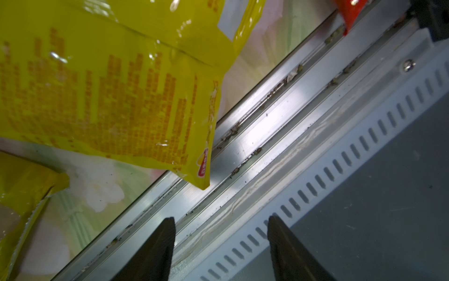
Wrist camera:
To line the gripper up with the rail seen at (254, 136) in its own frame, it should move 31 mm right and 22 mm up.
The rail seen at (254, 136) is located 80 mm from the end effector's fingertips.
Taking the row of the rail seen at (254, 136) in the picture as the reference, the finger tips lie below it.
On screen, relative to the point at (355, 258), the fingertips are higher.
